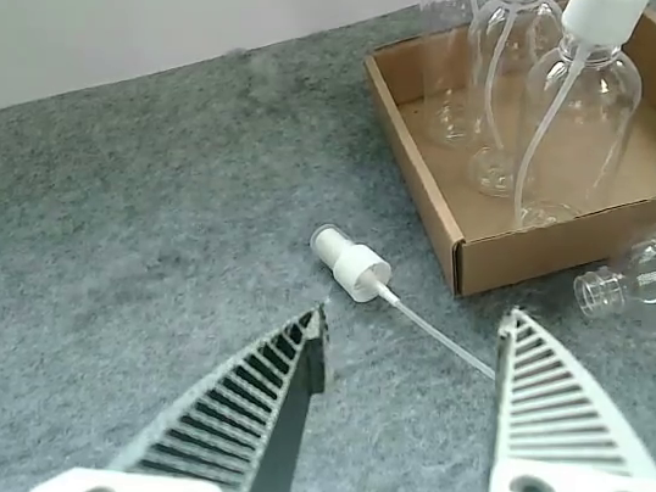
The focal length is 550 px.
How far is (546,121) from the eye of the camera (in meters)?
0.21

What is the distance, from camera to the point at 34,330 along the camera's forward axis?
0.29 metres

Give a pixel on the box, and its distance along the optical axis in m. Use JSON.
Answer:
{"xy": [418, 182], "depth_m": 0.254}

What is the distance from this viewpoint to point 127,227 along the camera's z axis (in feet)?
1.07

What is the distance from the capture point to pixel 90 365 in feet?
0.88

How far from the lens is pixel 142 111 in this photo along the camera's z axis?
1.309 ft

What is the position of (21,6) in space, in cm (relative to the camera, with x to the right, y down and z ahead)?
(-21.4, -16.7, 38.8)

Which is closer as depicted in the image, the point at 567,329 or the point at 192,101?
the point at 567,329

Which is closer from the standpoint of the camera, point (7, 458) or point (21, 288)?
point (7, 458)

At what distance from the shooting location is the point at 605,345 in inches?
8.88

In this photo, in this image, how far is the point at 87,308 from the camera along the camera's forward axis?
0.958 ft

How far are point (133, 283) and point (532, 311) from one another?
20.2 cm

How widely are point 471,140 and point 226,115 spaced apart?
0.17 m

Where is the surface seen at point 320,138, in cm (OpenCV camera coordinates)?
(-0.5, -6.7, 34.4)

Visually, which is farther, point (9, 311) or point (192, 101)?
point (192, 101)

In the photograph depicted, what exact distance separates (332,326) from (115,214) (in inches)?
6.35

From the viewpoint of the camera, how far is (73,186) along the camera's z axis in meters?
0.36

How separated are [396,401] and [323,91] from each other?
8.85 inches
